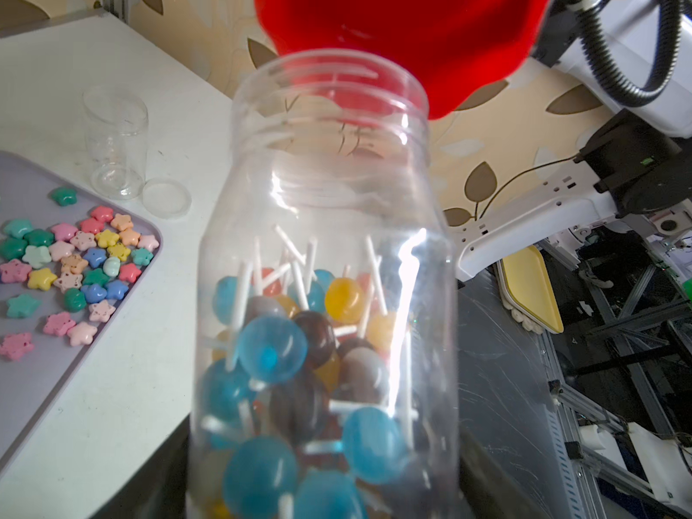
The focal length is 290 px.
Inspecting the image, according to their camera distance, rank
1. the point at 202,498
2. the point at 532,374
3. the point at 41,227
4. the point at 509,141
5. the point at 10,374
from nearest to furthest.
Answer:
the point at 202,498 < the point at 10,374 < the point at 41,227 < the point at 509,141 < the point at 532,374

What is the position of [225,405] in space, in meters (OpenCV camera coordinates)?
(-0.026, 0.030, 0.061)

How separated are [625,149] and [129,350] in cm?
56.6

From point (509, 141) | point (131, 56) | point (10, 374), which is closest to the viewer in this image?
point (10, 374)

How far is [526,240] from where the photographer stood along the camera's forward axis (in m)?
0.404

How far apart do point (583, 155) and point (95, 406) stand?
583 millimetres

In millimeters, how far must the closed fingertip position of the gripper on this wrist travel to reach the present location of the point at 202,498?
43

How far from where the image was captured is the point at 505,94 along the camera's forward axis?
0.595m

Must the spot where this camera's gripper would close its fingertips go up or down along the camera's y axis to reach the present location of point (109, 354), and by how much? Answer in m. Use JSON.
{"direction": "down", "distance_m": 0.044}

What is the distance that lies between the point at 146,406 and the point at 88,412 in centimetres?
4.8

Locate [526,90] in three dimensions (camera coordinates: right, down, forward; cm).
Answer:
(34.1, -30.3, 58.7)

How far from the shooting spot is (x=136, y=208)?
0.379m

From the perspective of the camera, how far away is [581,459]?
635 mm

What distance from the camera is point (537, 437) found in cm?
61.4

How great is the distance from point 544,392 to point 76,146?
39.07 inches

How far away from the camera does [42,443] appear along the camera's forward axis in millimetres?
231

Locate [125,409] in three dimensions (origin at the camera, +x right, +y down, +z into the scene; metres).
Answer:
(-0.224, 0.142, 0.274)

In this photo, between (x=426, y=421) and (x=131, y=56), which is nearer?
(x=426, y=421)

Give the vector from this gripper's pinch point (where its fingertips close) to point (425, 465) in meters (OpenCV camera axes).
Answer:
(0.026, -0.008, -0.029)

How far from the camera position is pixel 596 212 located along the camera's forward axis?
0.355m

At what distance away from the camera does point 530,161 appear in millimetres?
674

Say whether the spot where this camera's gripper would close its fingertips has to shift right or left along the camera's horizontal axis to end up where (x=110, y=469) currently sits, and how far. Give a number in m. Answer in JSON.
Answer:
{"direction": "left", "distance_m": 0.209}

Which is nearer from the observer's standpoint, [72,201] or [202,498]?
[202,498]

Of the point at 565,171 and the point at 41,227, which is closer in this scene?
the point at 41,227

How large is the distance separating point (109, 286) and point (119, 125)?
0.171m

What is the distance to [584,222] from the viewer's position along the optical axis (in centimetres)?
36.8

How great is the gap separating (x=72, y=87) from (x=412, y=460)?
0.632m
